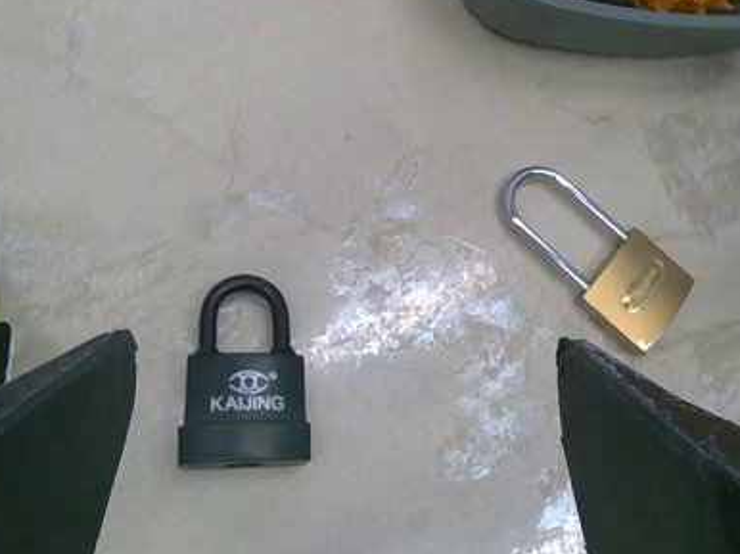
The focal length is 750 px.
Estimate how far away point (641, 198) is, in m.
0.441
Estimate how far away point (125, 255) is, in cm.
36.0
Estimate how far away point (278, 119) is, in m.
0.404
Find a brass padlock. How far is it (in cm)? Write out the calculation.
Position in the image: (637, 292)
Endpoints: (512, 179), (671, 320)
Span in the image = √((671 − 512)² + (320 − 179)²) = 213 px
True span ≈ 11.4 cm
Distance from the camera = focal length × true span ÷ span in the image = 750 × 11.4 ÷ 213 = 40.1 cm
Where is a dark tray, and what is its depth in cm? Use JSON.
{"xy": [518, 10], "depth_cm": 41.5}
